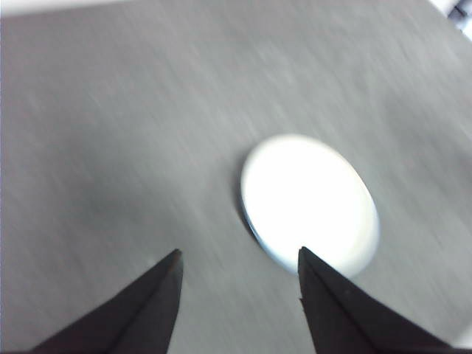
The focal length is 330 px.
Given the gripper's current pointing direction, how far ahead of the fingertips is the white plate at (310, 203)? About 34.4 centimeters
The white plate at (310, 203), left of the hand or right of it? Right
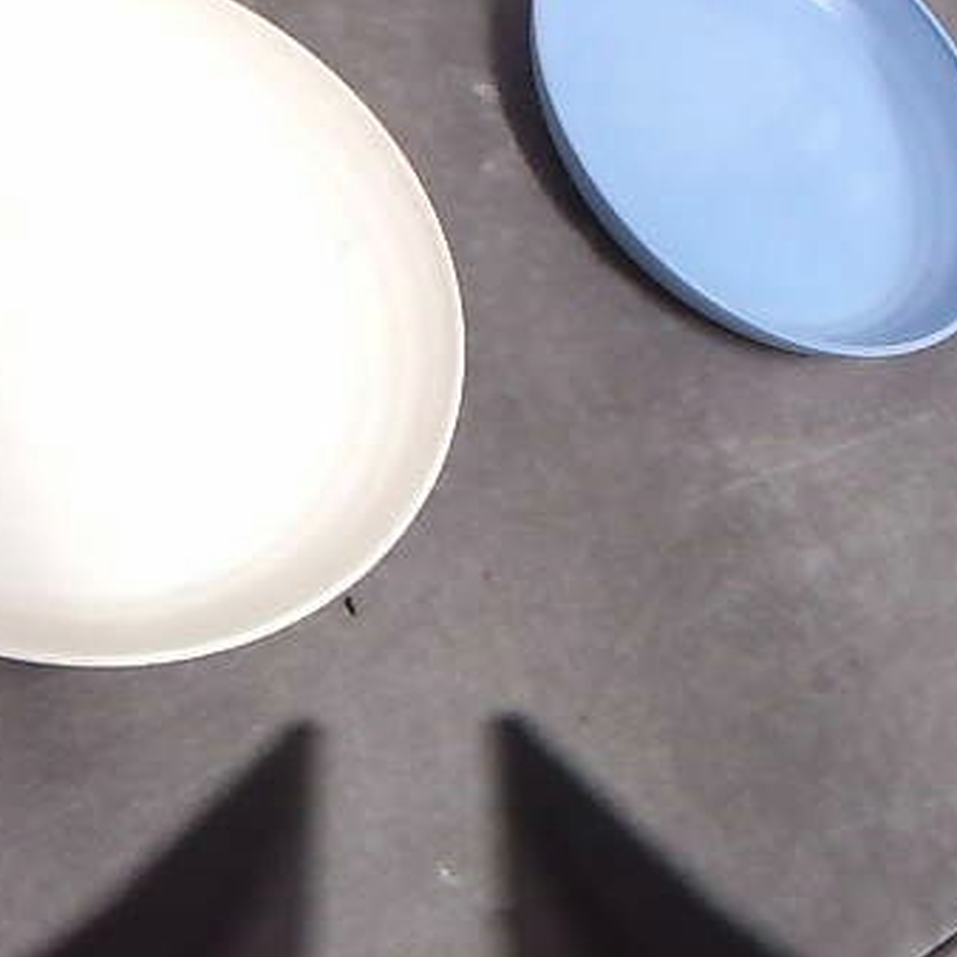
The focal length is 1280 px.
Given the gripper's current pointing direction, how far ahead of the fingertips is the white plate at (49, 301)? About 22.7 centimeters
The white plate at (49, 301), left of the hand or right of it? Left
